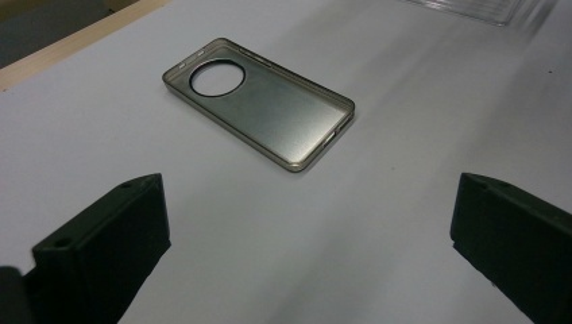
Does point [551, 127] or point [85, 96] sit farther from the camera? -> Point [85, 96]
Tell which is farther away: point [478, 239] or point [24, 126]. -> Point [24, 126]
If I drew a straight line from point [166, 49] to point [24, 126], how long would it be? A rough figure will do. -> 6 in
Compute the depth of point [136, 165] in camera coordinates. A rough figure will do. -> 9 in
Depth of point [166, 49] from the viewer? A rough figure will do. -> 13 in
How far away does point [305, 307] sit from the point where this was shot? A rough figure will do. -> 6 in
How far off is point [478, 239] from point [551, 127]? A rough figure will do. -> 8 in
